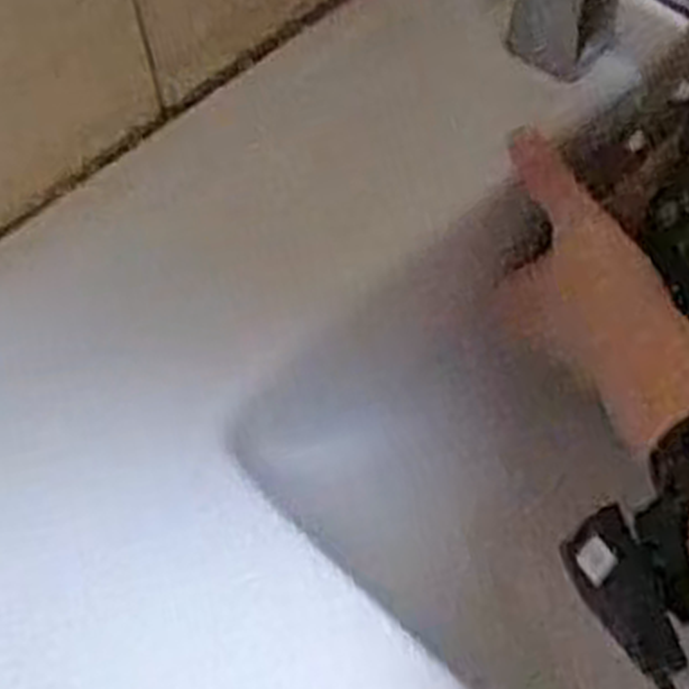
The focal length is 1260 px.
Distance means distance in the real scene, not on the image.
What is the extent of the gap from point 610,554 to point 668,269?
7.12 inches

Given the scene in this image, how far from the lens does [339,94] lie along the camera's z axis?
24.04 inches

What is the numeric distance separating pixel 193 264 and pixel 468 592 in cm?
20.8

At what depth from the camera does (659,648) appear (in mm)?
457

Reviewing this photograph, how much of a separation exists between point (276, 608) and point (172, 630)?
0.04m

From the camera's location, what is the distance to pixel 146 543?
0.54 meters

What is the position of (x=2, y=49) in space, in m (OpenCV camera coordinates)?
(-0.136, -0.118, 0.503)

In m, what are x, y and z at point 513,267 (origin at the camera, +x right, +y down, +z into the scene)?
(0.080, -0.036, 0.596)

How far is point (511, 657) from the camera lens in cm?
62.6

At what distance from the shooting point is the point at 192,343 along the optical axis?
57.3 centimetres

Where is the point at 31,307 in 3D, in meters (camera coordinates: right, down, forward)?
(-0.135, -0.017, 0.563)

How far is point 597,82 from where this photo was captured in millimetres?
622

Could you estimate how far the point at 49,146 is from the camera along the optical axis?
553 millimetres

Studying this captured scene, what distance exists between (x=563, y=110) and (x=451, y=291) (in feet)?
0.36

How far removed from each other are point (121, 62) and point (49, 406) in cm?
15.1

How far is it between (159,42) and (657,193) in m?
0.25

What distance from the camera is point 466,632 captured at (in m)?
0.63

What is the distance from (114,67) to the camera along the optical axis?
1.803 ft
